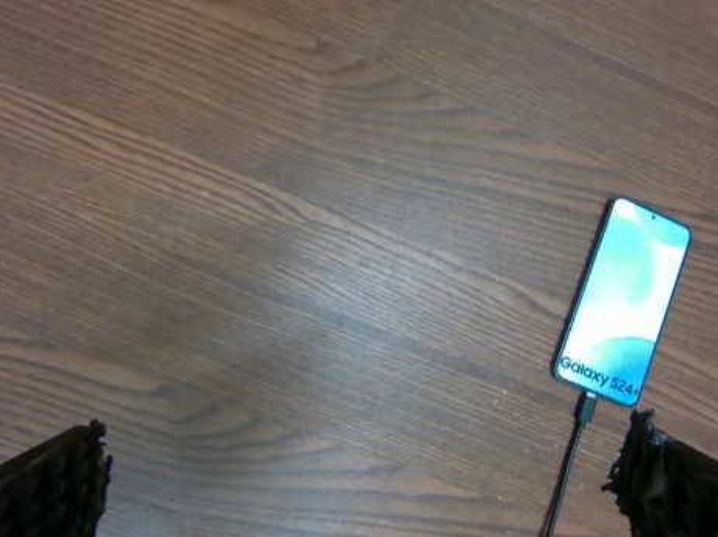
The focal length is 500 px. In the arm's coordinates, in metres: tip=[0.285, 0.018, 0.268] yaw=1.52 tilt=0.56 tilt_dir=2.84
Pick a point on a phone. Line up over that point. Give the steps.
Phone: at (606, 354)
Going straight down, the gripper lands at: (287, 357)
Offset right in the picture ≈ 0.249 m
Offset up in the picture ≈ 0.003 m
Picture right, in the arm's axes = (cos(yaw), sin(yaw)) = (cos(1.52), sin(1.52)) = (0.051, 0.999)
Picture up, in the arm's axes = (-sin(yaw), cos(yaw)) = (-0.999, 0.051)
Move = offset right × picture right + offset up × picture up = 0.249 × (0.051, 0.999) + 0.003 × (-0.999, 0.051) = (0.010, 0.249) m
Target = tip + move = (0.285, 0.018) + (0.010, 0.249) = (0.295, 0.267) m
Distance to move = √(0.010² + 0.249²) = 0.249 m
Lined up already (within 0.02 m)? 0.249 ≥ 0.02, so no
